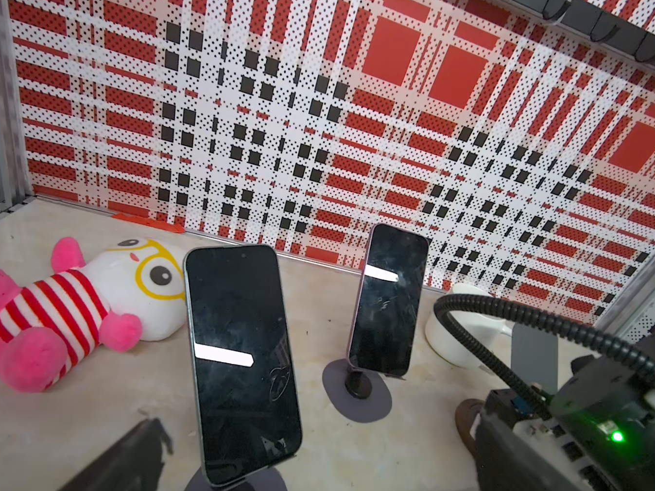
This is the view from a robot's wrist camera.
Prompt: Which way do you tap the phone near x=241, y=353, right or left in this view, to close the gap between it and the plush toy near x=112, y=302?
(a) left (b) right
Response: (a)

Prompt: Of the phone near x=241, y=353 and the plush toy near x=112, y=302, how many sit further right in the photo than the plush toy near x=112, y=302: none or one?
(a) none (b) one
Response: (b)

